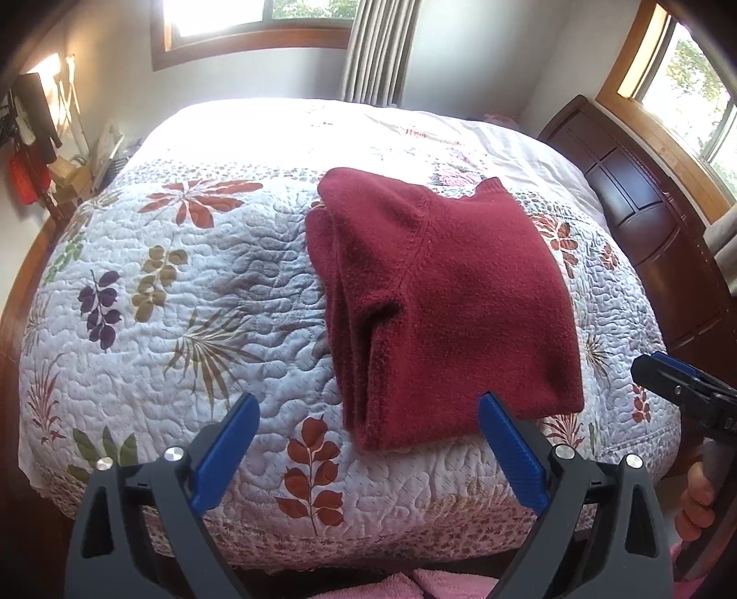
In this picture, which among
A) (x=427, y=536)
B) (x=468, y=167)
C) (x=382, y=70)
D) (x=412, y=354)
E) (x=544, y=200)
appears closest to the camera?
(x=412, y=354)

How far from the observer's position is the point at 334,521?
19.2cm

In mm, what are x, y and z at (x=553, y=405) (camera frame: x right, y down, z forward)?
(170, 84, 209)

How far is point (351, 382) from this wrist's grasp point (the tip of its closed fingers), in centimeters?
8.4

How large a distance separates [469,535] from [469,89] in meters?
2.13

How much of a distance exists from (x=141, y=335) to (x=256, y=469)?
0.17 meters

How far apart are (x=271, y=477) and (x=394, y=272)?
7.60 inches

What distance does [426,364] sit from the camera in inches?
7.78

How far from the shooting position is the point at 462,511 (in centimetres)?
20.9

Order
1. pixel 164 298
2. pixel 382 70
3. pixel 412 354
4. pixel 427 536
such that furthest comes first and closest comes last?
pixel 382 70 > pixel 427 536 > pixel 164 298 > pixel 412 354

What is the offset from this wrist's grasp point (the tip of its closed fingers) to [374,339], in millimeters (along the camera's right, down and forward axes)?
(4, -19, 47)

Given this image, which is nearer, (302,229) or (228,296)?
(228,296)

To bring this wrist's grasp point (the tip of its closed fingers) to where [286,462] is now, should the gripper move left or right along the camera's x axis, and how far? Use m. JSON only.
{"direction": "left", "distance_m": 0.067}

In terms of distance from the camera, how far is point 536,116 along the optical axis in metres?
1.29

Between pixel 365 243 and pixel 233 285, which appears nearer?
pixel 365 243

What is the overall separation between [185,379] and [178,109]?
219.2 centimetres

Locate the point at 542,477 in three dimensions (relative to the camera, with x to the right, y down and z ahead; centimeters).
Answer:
(5.2, 4.8, 6.2)

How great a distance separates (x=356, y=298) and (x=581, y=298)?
0.48 meters

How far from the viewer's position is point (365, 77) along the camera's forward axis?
1241 mm

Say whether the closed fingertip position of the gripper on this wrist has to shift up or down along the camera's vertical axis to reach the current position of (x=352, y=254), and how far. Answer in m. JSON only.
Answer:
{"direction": "up", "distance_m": 0.077}

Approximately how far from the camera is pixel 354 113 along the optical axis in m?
0.90

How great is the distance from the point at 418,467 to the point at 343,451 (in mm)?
64

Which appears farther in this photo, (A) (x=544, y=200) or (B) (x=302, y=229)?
(A) (x=544, y=200)

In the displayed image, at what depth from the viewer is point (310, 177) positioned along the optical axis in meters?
0.42

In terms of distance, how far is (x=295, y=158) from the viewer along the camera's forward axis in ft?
2.42

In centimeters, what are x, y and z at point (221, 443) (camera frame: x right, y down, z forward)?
(-4.8, 4.2, 7.6)

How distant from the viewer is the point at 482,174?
0.78 metres
